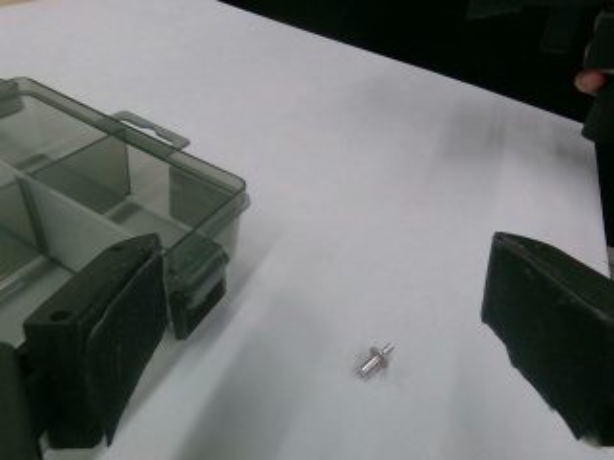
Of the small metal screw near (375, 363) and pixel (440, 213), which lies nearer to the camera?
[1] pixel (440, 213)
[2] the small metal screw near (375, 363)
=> [2]
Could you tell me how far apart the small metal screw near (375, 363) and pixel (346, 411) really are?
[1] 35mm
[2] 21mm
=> [2]
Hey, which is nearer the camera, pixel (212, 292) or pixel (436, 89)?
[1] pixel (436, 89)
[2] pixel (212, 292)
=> [2]
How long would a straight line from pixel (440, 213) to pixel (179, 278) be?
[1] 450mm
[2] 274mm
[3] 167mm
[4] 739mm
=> [3]
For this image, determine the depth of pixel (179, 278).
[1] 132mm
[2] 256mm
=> [1]
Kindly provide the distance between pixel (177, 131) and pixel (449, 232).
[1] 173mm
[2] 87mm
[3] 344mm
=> [1]
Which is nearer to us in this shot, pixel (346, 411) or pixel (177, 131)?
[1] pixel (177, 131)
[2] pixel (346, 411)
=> [2]
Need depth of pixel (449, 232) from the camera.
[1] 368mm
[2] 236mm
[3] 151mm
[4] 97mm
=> [2]
